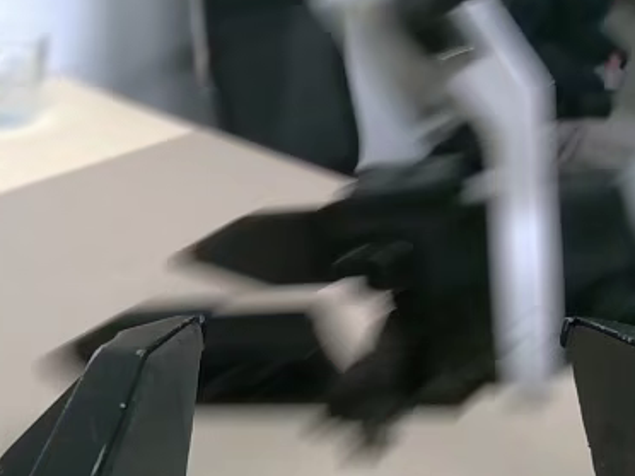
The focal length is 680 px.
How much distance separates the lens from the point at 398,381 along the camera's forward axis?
0.156 meters

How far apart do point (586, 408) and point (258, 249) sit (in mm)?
111

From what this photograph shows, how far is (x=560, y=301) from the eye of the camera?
0.476ft

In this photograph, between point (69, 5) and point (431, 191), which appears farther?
point (69, 5)

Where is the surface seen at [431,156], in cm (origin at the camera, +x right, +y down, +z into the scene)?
(2.8, -2.0, 16.6)

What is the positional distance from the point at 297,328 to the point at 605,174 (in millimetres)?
81

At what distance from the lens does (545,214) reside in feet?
0.458

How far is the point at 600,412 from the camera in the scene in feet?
0.304

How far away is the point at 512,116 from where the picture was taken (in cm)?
13.6

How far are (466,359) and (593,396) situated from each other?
52mm

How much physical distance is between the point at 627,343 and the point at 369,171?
0.305ft

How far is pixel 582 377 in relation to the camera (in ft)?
0.343

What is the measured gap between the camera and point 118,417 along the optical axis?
0.067 meters

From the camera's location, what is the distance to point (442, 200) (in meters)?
0.149

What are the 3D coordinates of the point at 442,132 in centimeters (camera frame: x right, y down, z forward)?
(2.8, -2.3, 15.0)

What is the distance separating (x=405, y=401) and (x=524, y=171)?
61 millimetres

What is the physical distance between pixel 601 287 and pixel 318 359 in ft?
0.211

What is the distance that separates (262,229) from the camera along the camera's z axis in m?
0.193

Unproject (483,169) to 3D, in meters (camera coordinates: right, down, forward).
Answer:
(0.036, -0.015, 0.145)
